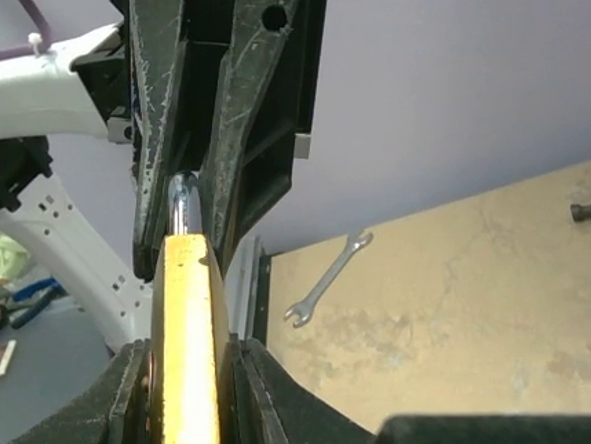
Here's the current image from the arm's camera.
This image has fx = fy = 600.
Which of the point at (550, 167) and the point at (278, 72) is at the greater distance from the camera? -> The point at (550, 167)
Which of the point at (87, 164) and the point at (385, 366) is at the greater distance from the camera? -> The point at (87, 164)
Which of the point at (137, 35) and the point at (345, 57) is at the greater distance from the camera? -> The point at (345, 57)
